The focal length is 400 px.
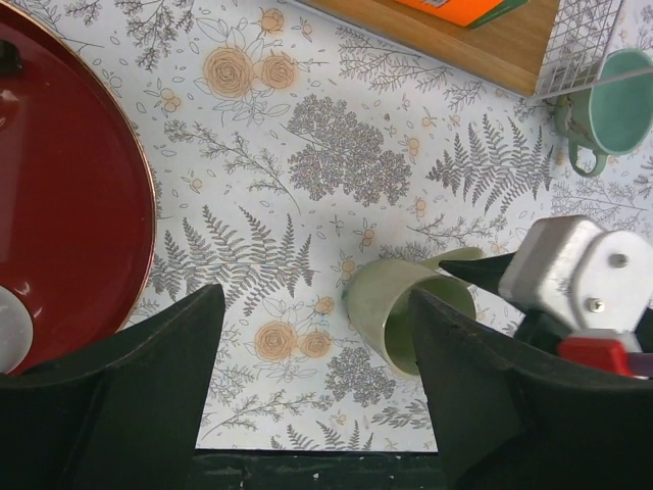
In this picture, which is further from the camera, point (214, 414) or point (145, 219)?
point (214, 414)

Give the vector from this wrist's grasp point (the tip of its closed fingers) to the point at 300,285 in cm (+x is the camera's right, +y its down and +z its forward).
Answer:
(-1.5, 1.6, 22.4)

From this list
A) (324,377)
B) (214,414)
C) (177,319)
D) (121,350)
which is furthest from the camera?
(324,377)

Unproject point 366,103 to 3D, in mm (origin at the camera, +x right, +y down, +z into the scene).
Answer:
(43, -131, 360)

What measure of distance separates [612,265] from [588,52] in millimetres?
387

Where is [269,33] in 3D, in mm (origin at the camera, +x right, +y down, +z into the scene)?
(-40, -176, 325)

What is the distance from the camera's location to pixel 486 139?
0.40 metres

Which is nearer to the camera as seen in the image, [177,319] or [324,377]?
[177,319]

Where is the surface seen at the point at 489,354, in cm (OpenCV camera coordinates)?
(3.6, 2.3, 8.5)

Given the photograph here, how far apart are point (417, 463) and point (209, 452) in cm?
23.8

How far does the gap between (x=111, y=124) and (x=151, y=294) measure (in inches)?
5.43

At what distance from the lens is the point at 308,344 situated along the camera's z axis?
387mm

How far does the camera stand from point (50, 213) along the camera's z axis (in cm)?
29.9

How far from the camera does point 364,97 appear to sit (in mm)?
358

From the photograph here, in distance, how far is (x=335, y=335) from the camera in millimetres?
394

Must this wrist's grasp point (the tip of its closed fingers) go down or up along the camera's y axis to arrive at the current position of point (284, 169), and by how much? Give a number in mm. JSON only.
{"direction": "up", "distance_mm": 86}

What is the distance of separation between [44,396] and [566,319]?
0.17 metres

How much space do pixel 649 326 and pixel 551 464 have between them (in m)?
0.20

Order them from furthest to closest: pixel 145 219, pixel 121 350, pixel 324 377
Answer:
pixel 324 377, pixel 145 219, pixel 121 350

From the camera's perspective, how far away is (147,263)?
1.004 ft

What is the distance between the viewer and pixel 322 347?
0.39 metres

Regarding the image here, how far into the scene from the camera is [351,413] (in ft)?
1.37

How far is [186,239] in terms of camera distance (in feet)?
1.10

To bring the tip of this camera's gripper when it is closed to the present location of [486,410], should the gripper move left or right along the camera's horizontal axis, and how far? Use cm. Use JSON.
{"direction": "right", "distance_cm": 3.6}

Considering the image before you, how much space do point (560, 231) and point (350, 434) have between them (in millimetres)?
340

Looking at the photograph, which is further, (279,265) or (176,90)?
(279,265)

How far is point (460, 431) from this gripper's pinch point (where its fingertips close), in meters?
0.07
